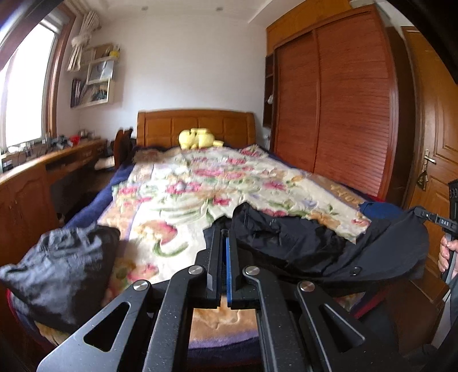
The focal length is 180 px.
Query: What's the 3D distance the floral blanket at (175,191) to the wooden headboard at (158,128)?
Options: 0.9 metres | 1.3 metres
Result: 1.3 metres
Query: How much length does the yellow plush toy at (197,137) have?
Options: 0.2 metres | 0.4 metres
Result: 0.4 metres
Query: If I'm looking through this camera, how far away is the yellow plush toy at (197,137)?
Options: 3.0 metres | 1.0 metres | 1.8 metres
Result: 1.8 metres
